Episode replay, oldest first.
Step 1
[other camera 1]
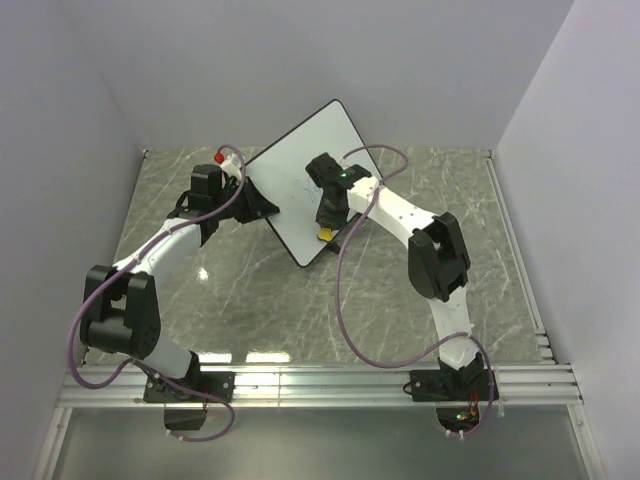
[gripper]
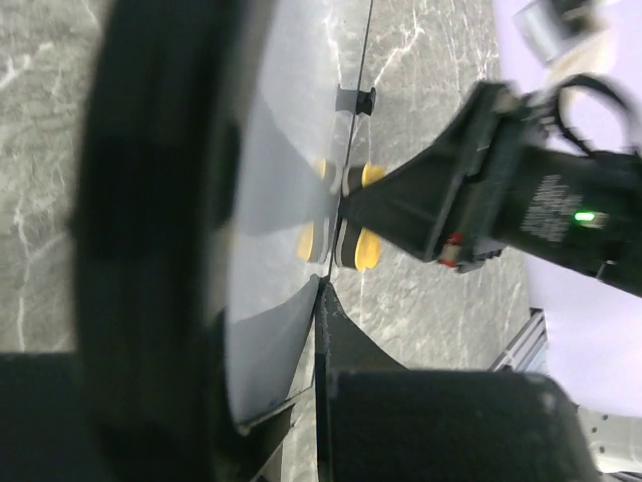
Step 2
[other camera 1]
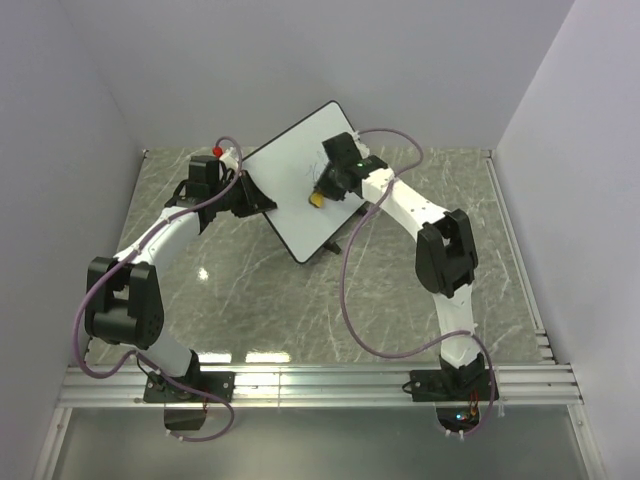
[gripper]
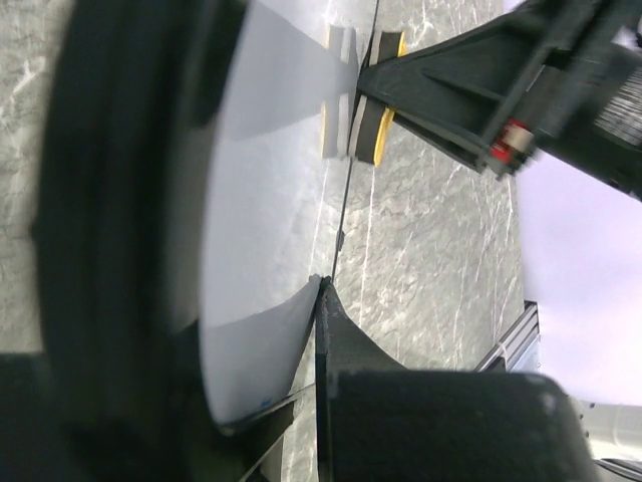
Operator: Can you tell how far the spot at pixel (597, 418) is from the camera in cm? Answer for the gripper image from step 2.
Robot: ~46.3 cm
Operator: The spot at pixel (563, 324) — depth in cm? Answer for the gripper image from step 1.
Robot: ~77.4 cm
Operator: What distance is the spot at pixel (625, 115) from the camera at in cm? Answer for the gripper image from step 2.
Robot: ~17.4 cm
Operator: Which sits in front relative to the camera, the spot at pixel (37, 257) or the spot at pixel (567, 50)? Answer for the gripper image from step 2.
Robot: The spot at pixel (567, 50)
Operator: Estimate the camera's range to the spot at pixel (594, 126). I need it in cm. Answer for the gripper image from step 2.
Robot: ~18.1 cm
